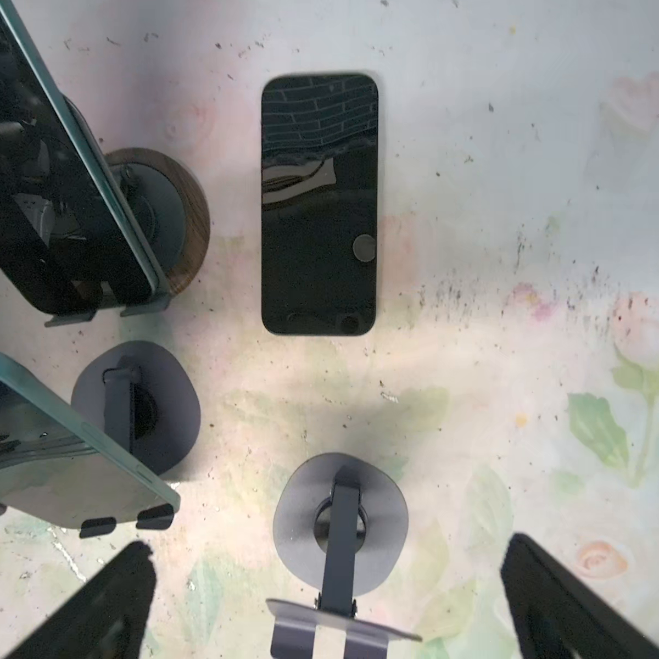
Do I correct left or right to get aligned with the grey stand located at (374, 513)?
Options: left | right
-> right
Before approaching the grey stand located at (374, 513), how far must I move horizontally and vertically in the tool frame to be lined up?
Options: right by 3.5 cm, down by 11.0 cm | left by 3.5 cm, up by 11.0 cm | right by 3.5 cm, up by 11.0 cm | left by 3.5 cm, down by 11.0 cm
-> right by 3.5 cm, down by 11.0 cm
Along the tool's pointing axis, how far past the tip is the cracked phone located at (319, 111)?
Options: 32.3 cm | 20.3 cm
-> 20.3 cm
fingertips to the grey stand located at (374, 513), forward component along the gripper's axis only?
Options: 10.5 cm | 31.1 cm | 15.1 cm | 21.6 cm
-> 10.5 cm
